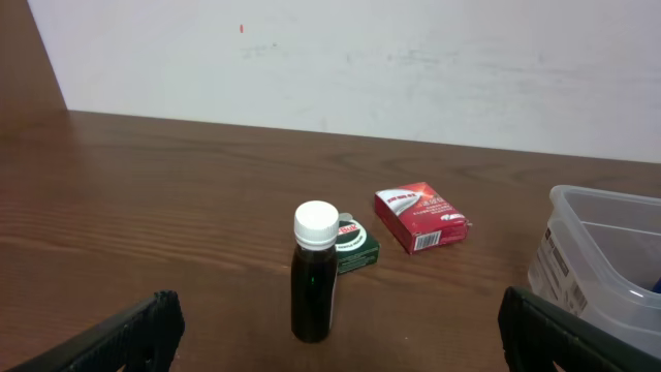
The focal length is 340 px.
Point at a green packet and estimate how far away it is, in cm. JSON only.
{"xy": [356, 244], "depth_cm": 32.4}
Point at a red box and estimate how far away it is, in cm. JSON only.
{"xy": [428, 225], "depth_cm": 34.9}
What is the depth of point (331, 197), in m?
0.439
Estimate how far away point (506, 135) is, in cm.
58.8
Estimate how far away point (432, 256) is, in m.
0.356
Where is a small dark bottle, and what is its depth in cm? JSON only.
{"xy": [315, 218], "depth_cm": 21.4}
